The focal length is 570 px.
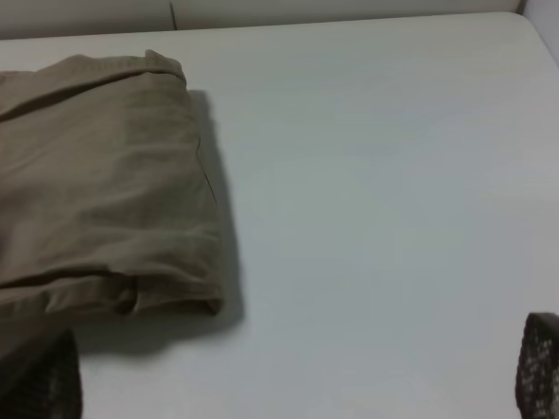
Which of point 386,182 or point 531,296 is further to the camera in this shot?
point 386,182

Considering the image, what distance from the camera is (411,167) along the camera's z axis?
505 millimetres

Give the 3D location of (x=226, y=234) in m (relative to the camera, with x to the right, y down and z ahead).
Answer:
(-0.043, 0.020, 0.466)

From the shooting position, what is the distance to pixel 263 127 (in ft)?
1.807

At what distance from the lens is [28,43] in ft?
2.176

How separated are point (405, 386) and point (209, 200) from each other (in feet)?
0.658

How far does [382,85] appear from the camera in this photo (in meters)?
0.583

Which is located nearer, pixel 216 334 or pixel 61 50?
pixel 216 334

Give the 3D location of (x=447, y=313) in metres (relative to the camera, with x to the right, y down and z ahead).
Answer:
(0.120, 0.074, 0.408)

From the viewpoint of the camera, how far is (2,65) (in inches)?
25.04

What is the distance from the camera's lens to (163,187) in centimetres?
43.0

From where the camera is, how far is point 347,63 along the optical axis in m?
0.610

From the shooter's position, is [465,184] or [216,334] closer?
[216,334]

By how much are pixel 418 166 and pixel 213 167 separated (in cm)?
18.3

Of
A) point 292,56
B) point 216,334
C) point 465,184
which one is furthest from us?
point 292,56

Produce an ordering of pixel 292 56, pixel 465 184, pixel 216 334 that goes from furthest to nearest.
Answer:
pixel 292 56, pixel 465 184, pixel 216 334

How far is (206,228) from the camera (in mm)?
427

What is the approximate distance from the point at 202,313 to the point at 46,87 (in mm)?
263

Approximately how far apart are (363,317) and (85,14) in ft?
1.582

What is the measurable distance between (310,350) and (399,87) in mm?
305

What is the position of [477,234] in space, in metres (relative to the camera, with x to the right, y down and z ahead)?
(0.156, 0.019, 0.453)

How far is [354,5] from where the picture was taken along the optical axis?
0.658 meters
